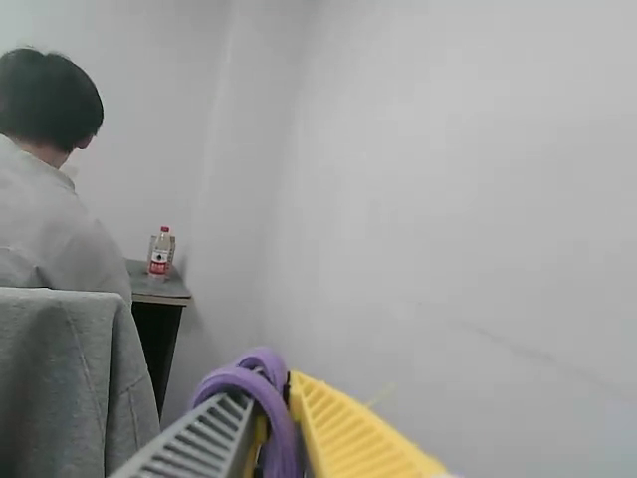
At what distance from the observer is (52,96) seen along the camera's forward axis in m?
0.760

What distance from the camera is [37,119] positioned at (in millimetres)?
755

